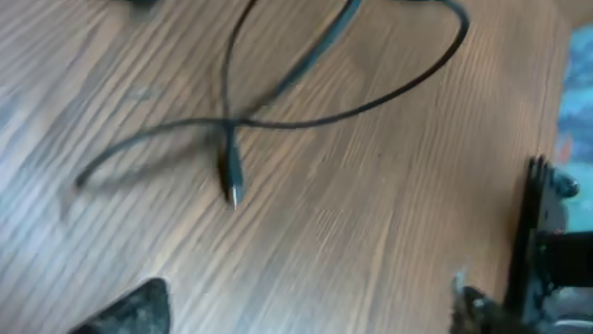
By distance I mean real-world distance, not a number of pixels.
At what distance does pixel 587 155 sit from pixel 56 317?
4.088 feet

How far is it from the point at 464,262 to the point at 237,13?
344 mm

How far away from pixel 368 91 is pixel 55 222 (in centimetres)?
28.8

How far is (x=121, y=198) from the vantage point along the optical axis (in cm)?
26.6

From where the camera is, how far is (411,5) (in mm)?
487

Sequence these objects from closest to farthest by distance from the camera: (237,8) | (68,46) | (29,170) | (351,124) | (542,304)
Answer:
1. (29,170)
2. (68,46)
3. (237,8)
4. (351,124)
5. (542,304)

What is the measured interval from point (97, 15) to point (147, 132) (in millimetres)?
82

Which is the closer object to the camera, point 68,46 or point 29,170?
point 29,170

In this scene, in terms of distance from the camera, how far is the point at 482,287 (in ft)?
1.53

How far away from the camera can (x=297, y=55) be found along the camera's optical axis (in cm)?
37.0

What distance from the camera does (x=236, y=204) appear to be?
0.31 meters

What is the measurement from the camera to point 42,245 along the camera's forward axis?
0.24m

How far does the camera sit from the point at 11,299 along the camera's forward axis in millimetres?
227

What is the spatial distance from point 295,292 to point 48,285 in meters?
0.16

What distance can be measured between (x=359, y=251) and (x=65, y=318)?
22.4cm

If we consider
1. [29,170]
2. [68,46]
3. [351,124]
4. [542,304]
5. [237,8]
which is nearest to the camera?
[29,170]

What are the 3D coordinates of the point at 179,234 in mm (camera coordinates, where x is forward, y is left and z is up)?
(282, 76, -44)

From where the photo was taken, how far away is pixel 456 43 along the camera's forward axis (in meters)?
0.53

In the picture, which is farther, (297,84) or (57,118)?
(297,84)

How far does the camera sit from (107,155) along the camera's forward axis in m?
0.27

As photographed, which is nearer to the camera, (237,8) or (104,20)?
(104,20)

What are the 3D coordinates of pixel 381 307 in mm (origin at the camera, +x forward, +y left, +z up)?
(372, -75, -123)

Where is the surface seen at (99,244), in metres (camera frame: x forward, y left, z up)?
(0.255, 0.115, -0.045)
